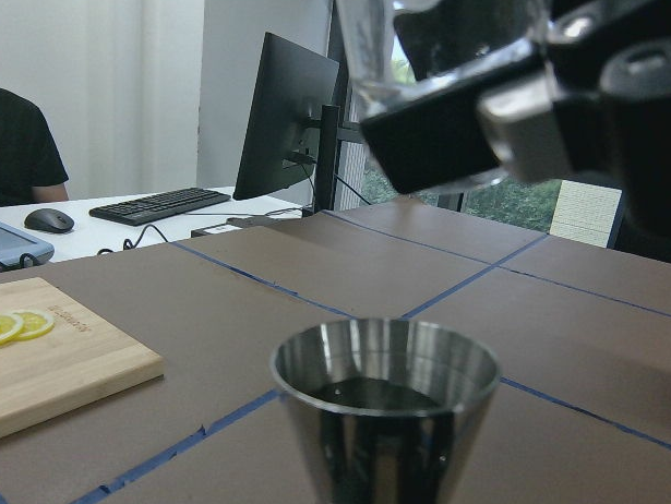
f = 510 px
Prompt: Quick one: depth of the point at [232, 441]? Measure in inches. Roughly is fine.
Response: 15in

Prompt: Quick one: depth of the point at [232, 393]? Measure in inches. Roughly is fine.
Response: 17in

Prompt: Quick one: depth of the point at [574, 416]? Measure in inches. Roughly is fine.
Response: 18in

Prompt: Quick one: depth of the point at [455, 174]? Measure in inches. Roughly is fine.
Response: 4in

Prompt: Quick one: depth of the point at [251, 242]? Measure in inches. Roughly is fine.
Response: 34in

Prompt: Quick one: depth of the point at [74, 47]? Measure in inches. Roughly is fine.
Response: 98in

